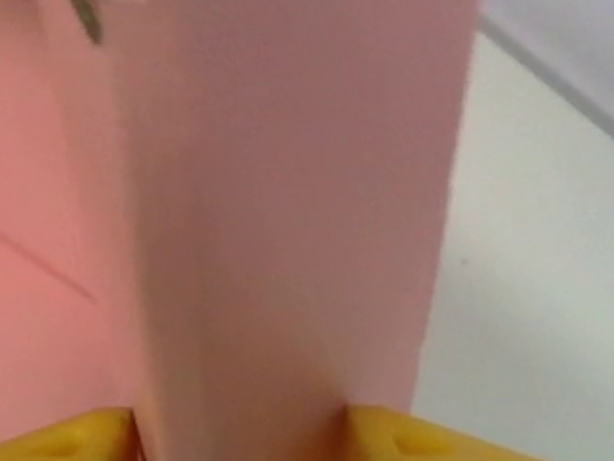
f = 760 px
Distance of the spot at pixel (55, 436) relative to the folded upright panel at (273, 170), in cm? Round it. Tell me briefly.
Straight line: 4 cm.
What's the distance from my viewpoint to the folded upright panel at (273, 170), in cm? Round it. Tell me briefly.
About 7 cm from the camera.
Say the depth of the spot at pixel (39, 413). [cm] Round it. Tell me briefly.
Looks like 17 cm.
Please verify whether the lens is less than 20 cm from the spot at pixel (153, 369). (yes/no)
yes
